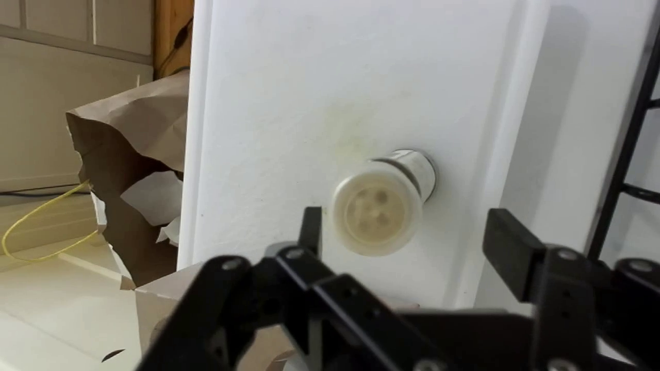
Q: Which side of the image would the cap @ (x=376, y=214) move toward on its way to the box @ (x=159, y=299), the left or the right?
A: left
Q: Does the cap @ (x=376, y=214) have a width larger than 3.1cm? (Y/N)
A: Y
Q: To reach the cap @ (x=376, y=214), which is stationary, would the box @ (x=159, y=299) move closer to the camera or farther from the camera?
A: closer
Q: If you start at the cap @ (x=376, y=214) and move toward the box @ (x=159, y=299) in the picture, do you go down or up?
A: down
